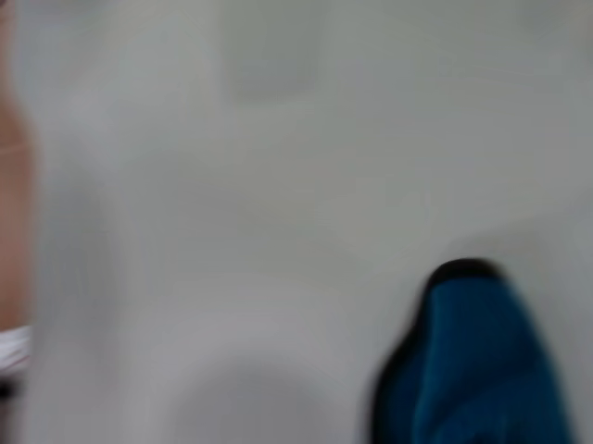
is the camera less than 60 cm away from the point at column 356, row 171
yes

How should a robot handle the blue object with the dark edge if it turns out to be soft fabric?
Pinch it gently but firmly, and expect it to bend or fold when lifted.

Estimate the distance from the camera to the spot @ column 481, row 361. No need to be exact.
Looks like 23 cm.

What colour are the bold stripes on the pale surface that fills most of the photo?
It has no bold stripes; it's plain greyish-white.

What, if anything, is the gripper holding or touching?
No gripper jaws can be clearly made out, so the photo doesn't show whether anything is being held or touched.

